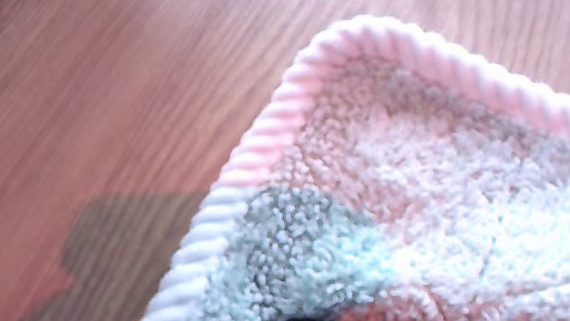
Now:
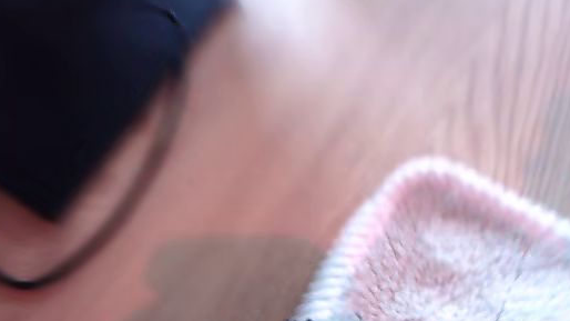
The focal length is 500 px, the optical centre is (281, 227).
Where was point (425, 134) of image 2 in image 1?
out of view
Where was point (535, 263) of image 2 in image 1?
[539, 175]
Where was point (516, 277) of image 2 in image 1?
[510, 198]
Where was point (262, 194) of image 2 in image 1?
[109, 103]
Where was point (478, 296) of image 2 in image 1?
[449, 232]
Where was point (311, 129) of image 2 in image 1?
out of view
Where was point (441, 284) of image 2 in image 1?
[389, 220]
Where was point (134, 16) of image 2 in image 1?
out of view
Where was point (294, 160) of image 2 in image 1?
[158, 47]
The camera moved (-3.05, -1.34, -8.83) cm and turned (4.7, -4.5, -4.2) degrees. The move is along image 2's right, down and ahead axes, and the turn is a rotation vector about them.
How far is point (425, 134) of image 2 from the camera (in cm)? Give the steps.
Same point in image 1: out of view, so can't triangulate
Estimated depth ~ 25.6 cm
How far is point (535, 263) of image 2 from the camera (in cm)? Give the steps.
Same point in image 1: (539, 175)
Lens distortion: small
With the camera's turn undone = (539, 175) rotated by (-4.7, 4.5, 4.2) degrees = (592, 236)
Parallax in x = 592 - 535 = 57 px
Pixels from centre = 592 - 281 = 311 px
Depth = (focal length * move right - pixels from centre * move ahead) / parallax = (500 * (-3.05) - 311 * (-8.83)) / 57 = (-1525 - (-2746.13)) / 57 = 1221.13 / 57 = 21.4 cm
